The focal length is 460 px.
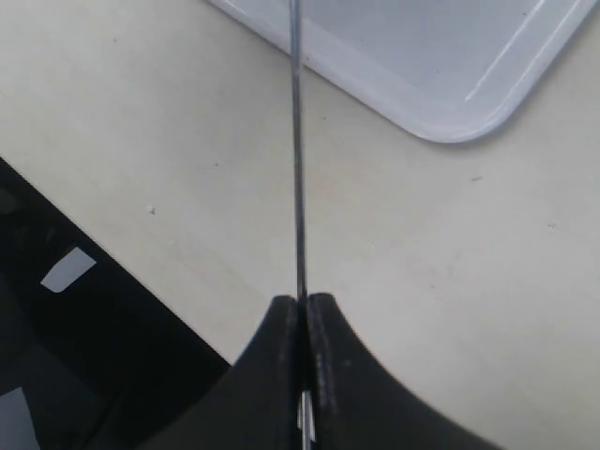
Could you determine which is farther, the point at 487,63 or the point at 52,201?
the point at 52,201

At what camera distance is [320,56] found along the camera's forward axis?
214 millimetres

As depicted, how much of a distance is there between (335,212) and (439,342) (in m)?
0.083

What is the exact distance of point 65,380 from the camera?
0.378 meters

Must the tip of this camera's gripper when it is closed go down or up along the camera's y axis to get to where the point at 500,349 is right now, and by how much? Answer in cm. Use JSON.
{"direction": "down", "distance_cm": 3.5}

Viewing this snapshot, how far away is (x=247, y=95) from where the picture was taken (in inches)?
9.04

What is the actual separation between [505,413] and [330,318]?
17.8cm

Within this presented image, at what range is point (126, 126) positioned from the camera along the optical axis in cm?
24.5

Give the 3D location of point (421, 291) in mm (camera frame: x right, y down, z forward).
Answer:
(60, 42, 228)

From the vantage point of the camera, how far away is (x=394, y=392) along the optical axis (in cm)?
7.3

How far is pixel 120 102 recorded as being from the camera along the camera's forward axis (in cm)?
24.4

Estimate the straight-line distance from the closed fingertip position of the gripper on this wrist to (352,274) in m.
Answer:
0.116

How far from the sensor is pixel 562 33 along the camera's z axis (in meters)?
0.191

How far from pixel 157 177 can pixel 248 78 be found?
7.2 cm

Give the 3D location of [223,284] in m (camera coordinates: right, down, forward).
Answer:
(-0.040, 0.042, 0.249)

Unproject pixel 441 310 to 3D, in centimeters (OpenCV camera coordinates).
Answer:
(7.0, 5.1, 22.8)

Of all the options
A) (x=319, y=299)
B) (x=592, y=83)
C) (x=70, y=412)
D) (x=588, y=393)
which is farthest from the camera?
(x=70, y=412)

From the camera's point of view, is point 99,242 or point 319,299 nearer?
point 319,299

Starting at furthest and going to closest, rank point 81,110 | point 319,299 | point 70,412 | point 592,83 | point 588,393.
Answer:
1. point 70,412
2. point 81,110
3. point 588,393
4. point 592,83
5. point 319,299

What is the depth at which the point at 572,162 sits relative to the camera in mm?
206

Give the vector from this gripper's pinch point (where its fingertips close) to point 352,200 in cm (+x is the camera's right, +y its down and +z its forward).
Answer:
(2.5, -3.7, 10.8)

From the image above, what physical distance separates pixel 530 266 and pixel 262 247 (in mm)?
129

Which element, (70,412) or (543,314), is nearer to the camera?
(543,314)

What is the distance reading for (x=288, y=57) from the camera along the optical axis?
22.3cm

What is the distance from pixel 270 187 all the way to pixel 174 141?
56 millimetres

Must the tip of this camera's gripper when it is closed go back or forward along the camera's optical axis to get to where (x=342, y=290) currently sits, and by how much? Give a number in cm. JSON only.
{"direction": "forward", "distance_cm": 11.6}

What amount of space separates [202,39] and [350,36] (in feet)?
0.240
